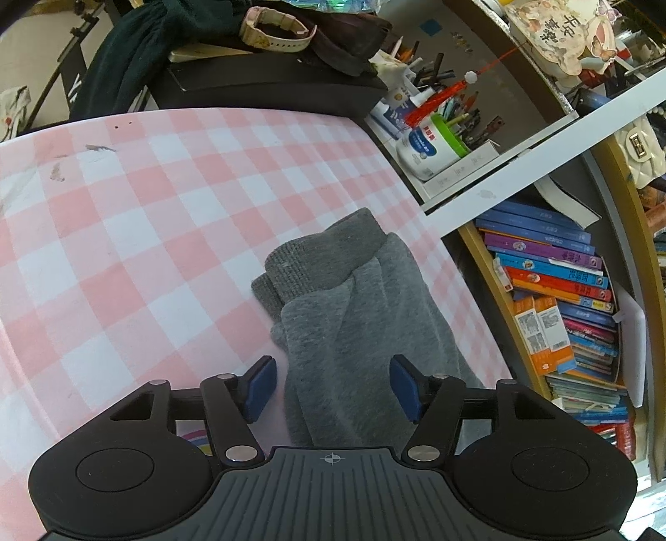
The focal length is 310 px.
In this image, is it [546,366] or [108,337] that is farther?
[546,366]

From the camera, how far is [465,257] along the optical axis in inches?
21.34

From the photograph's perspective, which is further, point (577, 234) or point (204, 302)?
point (577, 234)

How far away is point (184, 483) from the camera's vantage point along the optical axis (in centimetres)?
4.7

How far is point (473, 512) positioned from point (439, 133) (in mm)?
505

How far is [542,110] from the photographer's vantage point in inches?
17.71

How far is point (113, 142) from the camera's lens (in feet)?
0.458

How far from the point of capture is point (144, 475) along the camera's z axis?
0.149 feet

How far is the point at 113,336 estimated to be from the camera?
0.111 meters

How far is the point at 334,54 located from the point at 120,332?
368mm

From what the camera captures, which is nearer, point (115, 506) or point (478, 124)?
point (115, 506)

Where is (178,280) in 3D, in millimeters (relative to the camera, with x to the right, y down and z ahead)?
(-80, -3, 146)

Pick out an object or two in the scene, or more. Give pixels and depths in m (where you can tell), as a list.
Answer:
- watch (274, 29): 0.275 m
- grey sweatshirt (354, 300)
- white bottle (424, 150): 0.455 m
- pink checked tablecloth (124, 229): 0.132 m
- black box (271, 83): 0.249 m

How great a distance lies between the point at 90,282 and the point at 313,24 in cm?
37.5

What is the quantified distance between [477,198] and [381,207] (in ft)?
0.527

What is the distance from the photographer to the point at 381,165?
40.9cm

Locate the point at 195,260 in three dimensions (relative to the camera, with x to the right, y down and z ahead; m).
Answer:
(-0.076, -0.014, 0.157)

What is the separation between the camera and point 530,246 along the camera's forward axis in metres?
0.454
